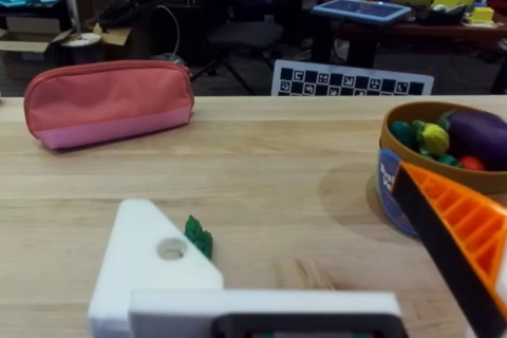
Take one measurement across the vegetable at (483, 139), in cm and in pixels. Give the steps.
True size ≈ 4.7 cm
Edges: (476, 158), (494, 115)
Apparent size = √((494 − 476)² + (158 − 115)²) = 47 px
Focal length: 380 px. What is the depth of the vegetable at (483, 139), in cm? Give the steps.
Distance = focal length × true size / apparent size = 380 × 4.7 / 47 = 38.0 cm
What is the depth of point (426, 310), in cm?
32.5
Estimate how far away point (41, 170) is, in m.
0.484
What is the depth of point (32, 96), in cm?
51.1
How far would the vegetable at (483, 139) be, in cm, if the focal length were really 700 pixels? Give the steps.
Distance = focal length × true size / apparent size = 700 × 4.7 / 47 = 70.0 cm
